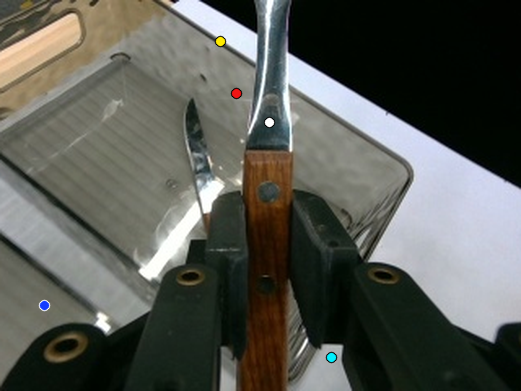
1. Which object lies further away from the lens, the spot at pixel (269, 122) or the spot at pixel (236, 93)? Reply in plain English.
Of the two, the spot at pixel (269, 122) and the spot at pixel (236, 93), the farther is the spot at pixel (236, 93).
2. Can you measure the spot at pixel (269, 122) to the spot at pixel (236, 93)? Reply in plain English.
The Euclidean distance from the spot at pixel (269, 122) to the spot at pixel (236, 93) measures 19.7 centimeters.
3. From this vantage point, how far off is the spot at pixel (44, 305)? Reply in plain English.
From the look of it, the spot at pixel (44, 305) is 20.7 centimeters from the camera.
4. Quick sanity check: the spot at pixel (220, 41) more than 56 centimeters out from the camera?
No
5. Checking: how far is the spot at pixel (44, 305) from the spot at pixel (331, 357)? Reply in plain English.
In the real scene, the spot at pixel (44, 305) and the spot at pixel (331, 357) are separated by 18.5 centimeters, point to point.
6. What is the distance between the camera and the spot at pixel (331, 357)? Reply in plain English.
The depth of the spot at pixel (331, 357) is 23.4 centimeters.
